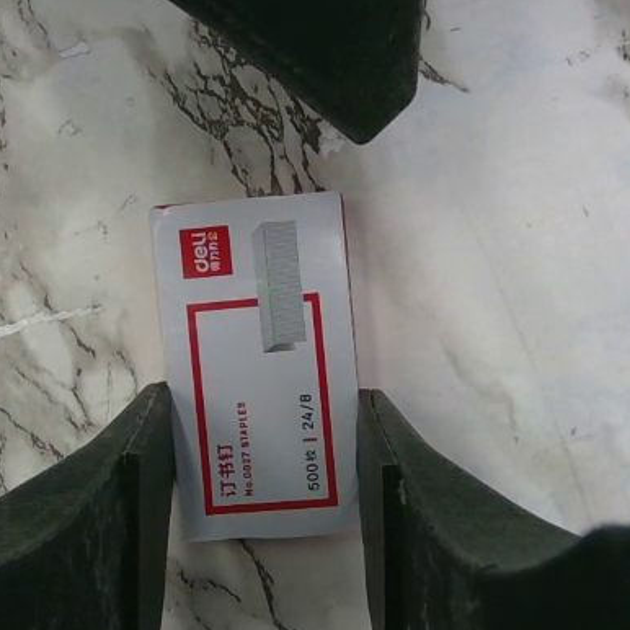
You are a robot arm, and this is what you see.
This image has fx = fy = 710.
The estimated distance from the thin white scrap at x=41, y=317 to the box at x=248, y=252 is 2 inches.
The physical length of the box at x=248, y=252 comes to roughly 3 inches.
